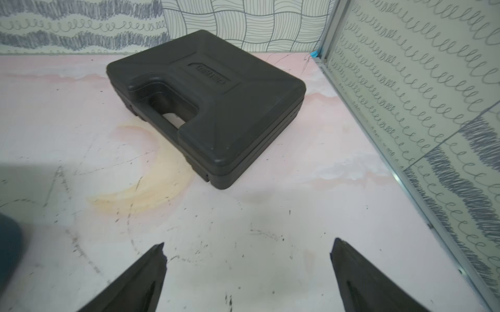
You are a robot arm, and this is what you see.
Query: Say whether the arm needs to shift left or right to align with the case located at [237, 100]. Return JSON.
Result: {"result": "left"}
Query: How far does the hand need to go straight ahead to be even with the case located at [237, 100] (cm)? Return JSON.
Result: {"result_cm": 15.8}
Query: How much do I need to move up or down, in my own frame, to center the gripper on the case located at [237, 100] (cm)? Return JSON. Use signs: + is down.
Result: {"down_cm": -4.6}
